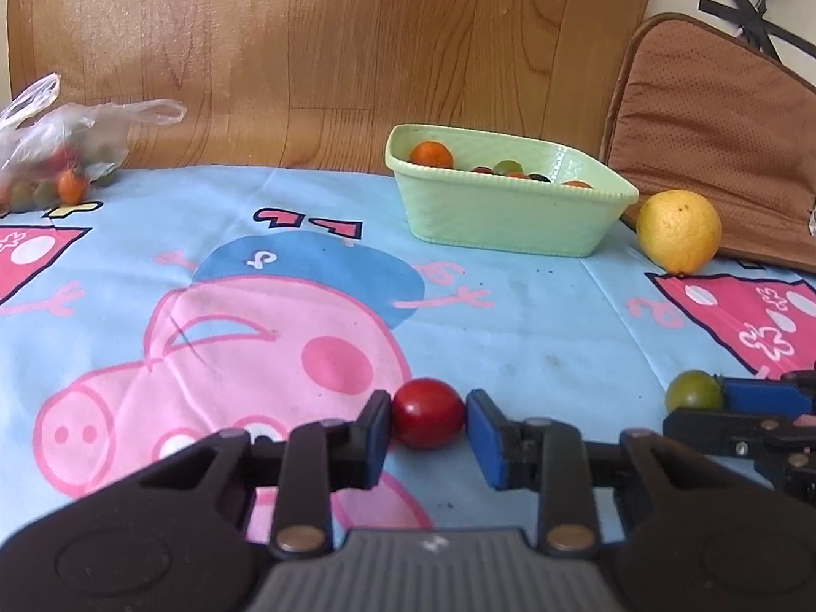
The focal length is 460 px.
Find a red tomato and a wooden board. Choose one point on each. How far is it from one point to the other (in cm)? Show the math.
Red tomato: pixel (428, 409), depth ≈ 14.4 cm
Wooden board: pixel (312, 13), depth ≈ 36.7 cm
Difference in the image plane ≈ 32.8 cm
Depth difference = 36.7 - 14.4 = 22.3 cm
Distance = √(difference in the image plane² + depth difference²) = √(32.8² + 22.3²) = 39.7 cm
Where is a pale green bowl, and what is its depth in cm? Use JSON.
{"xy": [452, 207], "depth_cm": 27.3}
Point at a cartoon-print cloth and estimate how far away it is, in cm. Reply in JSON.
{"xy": [97, 337], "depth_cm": 17.5}
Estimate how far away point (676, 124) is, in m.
0.43
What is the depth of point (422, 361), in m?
0.20
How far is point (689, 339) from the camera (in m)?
0.23
